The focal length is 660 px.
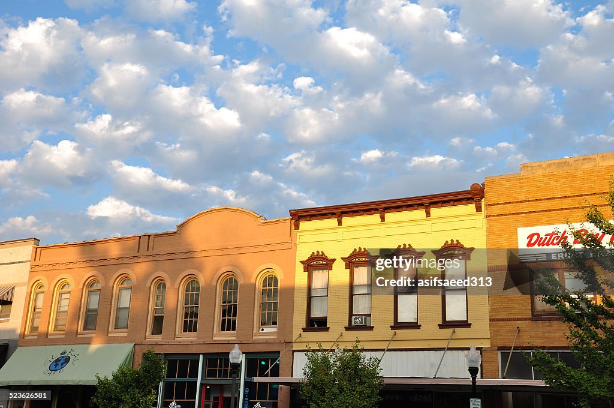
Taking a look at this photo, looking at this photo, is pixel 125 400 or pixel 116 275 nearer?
pixel 125 400

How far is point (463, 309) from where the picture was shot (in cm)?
2306

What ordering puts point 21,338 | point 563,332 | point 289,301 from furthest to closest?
point 21,338
point 289,301
point 563,332

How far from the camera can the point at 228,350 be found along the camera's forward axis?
26.8 meters

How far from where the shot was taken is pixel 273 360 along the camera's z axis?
26047 millimetres

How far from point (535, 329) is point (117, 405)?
582 inches

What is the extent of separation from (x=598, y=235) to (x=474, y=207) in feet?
14.6

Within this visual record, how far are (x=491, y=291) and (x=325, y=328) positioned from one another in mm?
6294

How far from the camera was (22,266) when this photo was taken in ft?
109

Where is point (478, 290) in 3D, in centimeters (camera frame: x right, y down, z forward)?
(589, 298, 2284)

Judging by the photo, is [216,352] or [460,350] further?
[216,352]

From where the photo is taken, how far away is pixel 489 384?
1947cm

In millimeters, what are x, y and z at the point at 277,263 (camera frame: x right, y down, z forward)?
(-1206, 2400, 27000)

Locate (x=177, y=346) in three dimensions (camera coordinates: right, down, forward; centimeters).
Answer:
(-545, 601, 2803)

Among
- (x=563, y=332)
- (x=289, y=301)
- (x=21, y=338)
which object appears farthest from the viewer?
(x=21, y=338)

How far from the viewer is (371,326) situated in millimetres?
24219

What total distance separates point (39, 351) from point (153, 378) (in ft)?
30.9

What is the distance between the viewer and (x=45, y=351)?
3083 centimetres

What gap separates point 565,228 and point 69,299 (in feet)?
73.6

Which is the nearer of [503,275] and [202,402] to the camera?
[503,275]

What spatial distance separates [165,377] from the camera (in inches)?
1086

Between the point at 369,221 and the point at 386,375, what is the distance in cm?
582

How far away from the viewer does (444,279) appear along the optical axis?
23.7 metres
